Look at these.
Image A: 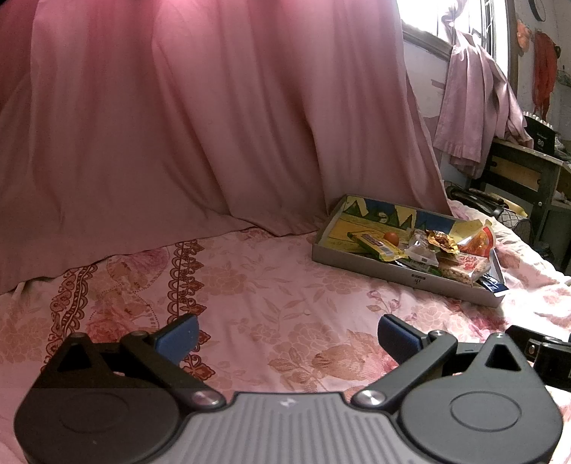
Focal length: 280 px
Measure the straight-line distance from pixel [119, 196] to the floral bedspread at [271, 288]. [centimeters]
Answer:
35.6
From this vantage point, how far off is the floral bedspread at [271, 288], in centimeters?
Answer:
39.6
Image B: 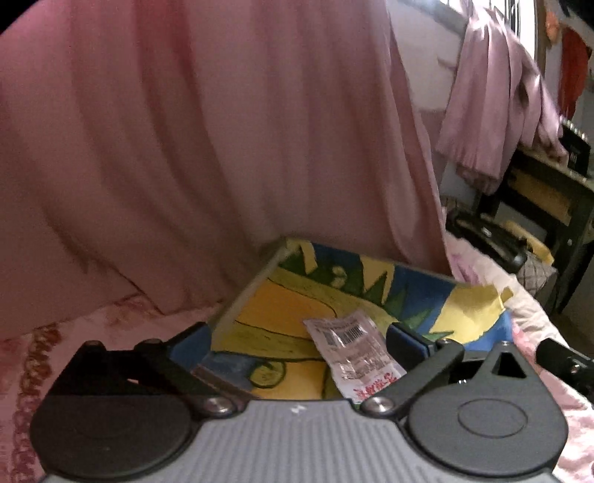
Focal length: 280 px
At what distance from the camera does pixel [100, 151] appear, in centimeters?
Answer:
26.6
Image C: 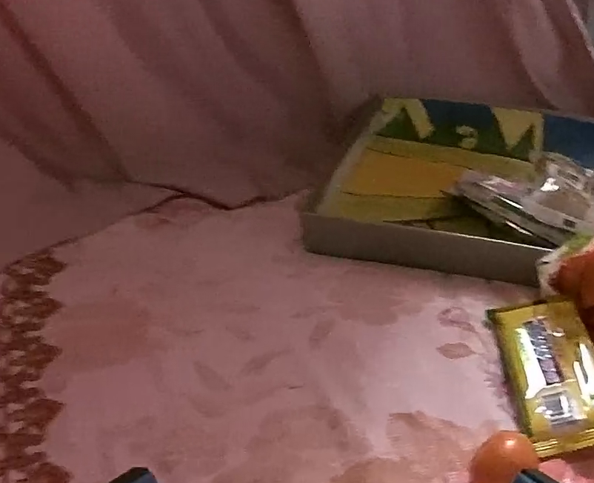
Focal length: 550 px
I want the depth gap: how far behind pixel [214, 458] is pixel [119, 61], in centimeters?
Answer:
22.3
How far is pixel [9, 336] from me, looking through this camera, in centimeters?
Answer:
32.9
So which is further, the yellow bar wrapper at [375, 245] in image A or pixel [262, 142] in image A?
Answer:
pixel [262, 142] in image A
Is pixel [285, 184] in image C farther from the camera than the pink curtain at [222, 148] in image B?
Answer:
yes
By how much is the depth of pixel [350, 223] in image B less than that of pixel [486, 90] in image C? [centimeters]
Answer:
15.3
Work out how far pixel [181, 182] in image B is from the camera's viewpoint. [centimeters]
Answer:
35.6
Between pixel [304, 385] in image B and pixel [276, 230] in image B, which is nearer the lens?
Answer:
pixel [304, 385] in image B
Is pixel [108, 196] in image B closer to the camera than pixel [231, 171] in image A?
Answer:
yes
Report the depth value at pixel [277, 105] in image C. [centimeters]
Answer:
56.6
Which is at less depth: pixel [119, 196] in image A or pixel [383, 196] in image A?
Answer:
pixel [119, 196] in image A
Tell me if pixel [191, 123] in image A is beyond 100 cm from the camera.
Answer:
no
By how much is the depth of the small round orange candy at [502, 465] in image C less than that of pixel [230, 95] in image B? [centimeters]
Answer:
6.0
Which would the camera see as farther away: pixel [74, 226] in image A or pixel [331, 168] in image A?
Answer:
pixel [331, 168] in image A
